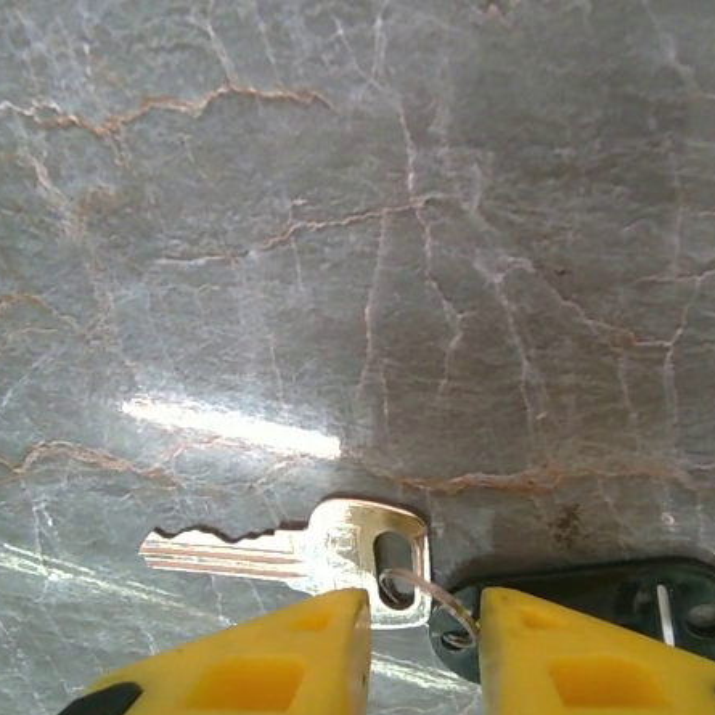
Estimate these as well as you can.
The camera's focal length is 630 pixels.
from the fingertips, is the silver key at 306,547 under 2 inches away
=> Yes.
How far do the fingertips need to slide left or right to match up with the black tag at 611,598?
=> 2.8 centimetres right.
